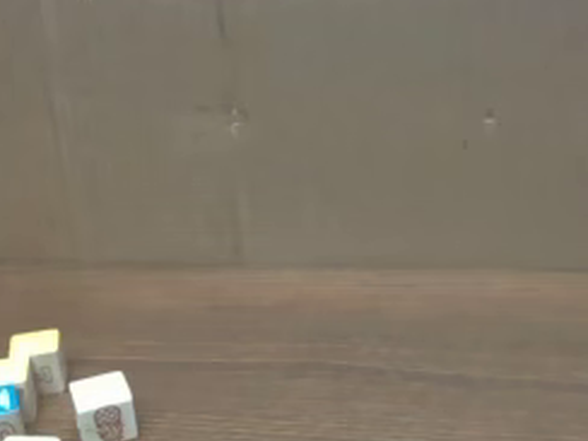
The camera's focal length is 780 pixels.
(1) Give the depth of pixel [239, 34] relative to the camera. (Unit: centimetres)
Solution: ~60.0cm.
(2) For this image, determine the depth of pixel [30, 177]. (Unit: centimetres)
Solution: ~67.0cm.
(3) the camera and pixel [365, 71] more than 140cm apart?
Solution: No.
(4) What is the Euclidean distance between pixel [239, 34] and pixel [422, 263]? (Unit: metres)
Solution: ~0.228m.
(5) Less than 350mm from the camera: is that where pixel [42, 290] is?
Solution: No.
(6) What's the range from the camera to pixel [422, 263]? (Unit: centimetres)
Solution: ~63.4cm.
